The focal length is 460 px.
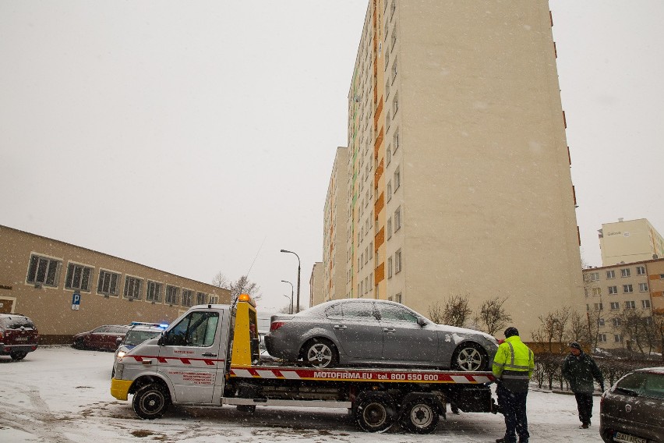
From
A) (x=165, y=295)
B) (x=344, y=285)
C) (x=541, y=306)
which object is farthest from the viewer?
(x=344, y=285)

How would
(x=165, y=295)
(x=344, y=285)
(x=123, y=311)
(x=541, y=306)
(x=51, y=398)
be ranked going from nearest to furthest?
(x=51, y=398)
(x=541, y=306)
(x=123, y=311)
(x=165, y=295)
(x=344, y=285)

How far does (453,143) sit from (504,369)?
21.3 metres

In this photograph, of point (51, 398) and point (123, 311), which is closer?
point (51, 398)

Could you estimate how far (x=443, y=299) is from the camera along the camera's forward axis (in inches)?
976

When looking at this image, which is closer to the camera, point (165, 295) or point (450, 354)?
point (450, 354)

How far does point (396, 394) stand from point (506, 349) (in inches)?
83.7

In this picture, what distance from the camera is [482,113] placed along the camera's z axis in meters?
28.2

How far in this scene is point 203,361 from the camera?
339 inches

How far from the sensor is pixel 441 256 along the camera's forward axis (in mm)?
25500

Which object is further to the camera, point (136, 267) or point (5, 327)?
point (136, 267)

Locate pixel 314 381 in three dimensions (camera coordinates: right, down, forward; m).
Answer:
(-0.32, 2.94, 8.51)

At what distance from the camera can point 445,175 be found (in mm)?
27000

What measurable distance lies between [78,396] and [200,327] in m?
4.31

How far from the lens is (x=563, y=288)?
84.7ft

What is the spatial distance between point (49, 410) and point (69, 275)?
22.5 meters

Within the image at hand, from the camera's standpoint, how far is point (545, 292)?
25656mm

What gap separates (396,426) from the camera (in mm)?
8555

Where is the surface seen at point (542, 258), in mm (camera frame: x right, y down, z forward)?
(11906, 2091, 26156)

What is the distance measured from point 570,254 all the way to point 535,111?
899 centimetres

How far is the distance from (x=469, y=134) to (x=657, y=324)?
3726 centimetres

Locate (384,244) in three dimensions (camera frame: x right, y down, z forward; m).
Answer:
(3.53, 1.54, 31.11)

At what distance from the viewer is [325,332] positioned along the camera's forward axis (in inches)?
339
